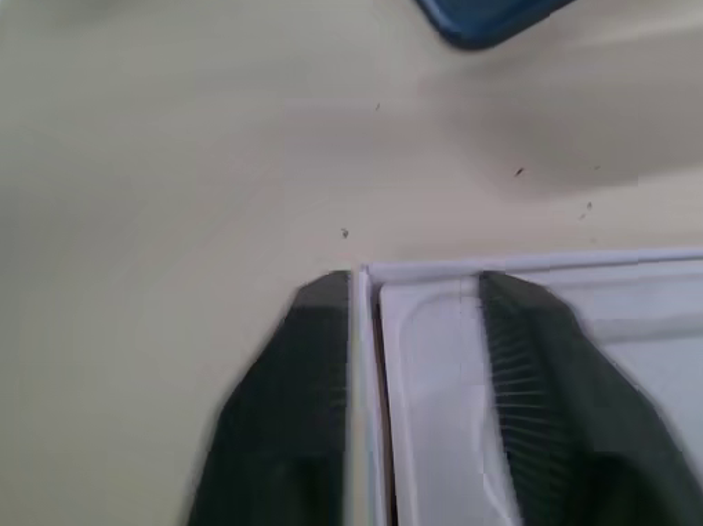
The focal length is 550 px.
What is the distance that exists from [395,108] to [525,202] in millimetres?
55

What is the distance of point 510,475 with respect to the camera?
75 millimetres

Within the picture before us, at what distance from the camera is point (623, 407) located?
0.063 m

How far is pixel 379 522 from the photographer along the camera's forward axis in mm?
99

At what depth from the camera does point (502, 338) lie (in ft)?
0.265

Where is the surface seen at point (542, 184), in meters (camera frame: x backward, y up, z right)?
(-0.166, 0.024, 0.059)

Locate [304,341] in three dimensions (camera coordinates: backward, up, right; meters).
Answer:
(-0.073, -0.010, -0.006)

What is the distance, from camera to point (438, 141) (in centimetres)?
17.6

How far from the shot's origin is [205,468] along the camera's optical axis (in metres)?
0.062

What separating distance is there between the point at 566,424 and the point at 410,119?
13.7 cm

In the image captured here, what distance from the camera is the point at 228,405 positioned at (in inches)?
2.63

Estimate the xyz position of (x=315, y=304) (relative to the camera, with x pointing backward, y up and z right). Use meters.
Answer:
(-0.081, -0.006, -0.005)

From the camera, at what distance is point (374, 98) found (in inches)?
7.35

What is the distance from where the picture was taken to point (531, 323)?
0.075 meters
